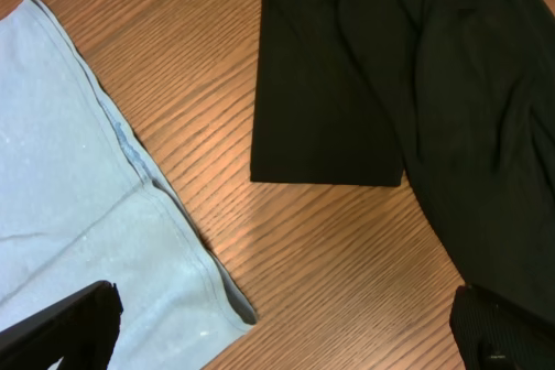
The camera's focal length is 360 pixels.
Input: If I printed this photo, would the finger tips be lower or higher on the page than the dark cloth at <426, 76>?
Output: In the photo, the finger tips appear lower than the dark cloth at <426, 76>.
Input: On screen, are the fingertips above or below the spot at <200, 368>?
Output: In the image, the fingertips are above the spot at <200, 368>.
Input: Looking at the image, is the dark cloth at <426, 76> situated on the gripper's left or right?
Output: My answer: right.
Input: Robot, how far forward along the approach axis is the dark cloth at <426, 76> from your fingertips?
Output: The dark cloth at <426, 76> is 10.1 in ahead.
